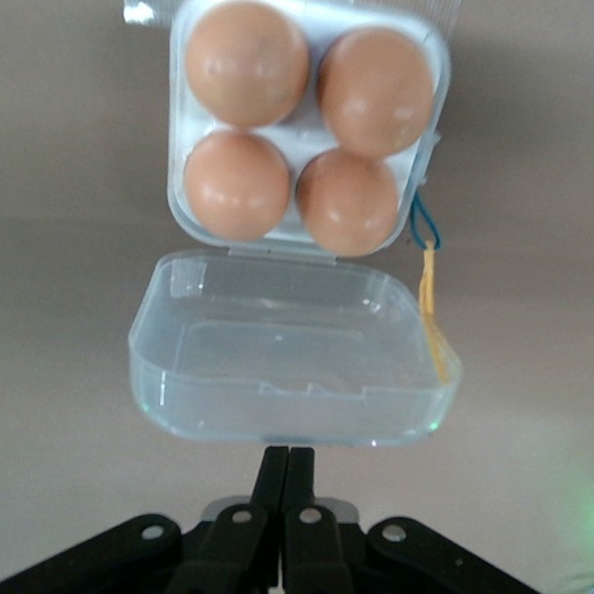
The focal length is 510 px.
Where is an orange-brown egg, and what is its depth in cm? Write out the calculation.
Pixel: (236, 177)
Edges: (236, 132), (236, 240)
Apparent size = 240 - 132 = 108 px
Physical size: about 4.0 cm
Distance from the camera = focal length * physical size / apparent size = 510 * 4.0 / 108 = 18.9 cm
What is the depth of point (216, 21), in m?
0.162
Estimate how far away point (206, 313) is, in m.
0.214
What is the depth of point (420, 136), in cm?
18.1
